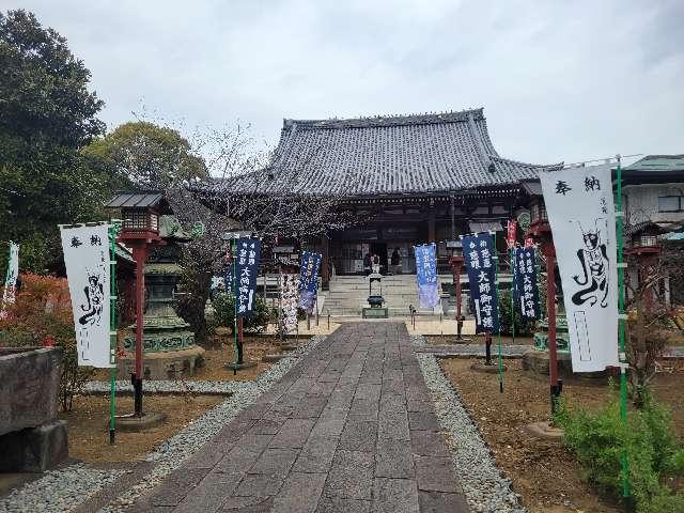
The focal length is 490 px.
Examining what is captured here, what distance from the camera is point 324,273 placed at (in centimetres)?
2514

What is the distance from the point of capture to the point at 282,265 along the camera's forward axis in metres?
17.7

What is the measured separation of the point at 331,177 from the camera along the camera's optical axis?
89.6ft

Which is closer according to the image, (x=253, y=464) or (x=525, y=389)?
(x=253, y=464)

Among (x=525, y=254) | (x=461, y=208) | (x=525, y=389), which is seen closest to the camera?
(x=525, y=389)

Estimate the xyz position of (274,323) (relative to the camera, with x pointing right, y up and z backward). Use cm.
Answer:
(-246, -242, -1761)

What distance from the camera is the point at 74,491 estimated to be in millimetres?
3877

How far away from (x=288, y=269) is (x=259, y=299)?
3116 mm

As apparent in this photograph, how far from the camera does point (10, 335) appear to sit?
562cm

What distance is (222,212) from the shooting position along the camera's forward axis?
18.8m

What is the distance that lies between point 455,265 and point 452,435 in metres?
9.41

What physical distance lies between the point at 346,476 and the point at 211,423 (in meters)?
2.30

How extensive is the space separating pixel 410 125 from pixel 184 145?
15.1 metres

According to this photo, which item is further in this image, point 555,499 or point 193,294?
point 193,294

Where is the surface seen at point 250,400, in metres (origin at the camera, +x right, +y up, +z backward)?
(-1.30, -2.05, -6.93)

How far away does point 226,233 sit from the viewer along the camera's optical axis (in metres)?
15.8

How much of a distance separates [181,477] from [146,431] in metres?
1.82

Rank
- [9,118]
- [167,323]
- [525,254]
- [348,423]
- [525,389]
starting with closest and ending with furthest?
[348,423] → [525,389] → [167,323] → [525,254] → [9,118]

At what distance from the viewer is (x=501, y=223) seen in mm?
24328

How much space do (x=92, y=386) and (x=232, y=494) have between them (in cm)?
541

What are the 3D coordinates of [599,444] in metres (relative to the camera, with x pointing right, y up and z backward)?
(1.96, -1.43, -3.70)

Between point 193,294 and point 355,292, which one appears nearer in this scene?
point 193,294

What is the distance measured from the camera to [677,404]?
6449mm
